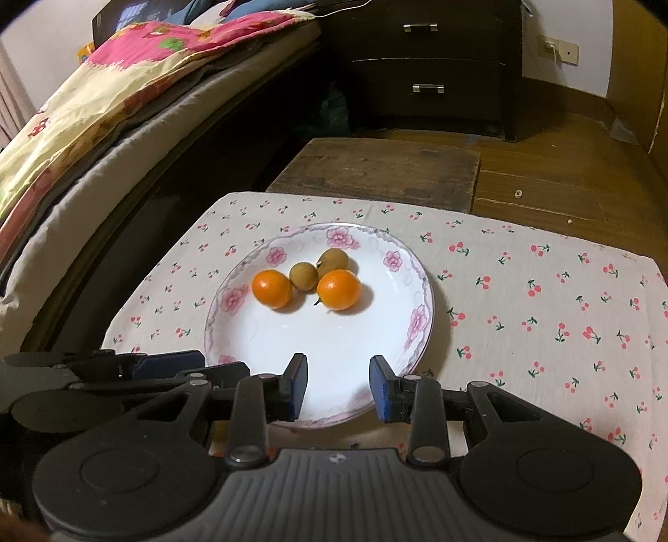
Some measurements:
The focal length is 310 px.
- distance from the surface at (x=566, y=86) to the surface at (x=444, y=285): 125.7 centimeters
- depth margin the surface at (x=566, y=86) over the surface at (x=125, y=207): 41.8 centimeters
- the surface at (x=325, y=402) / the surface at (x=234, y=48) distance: 65.3 centimeters
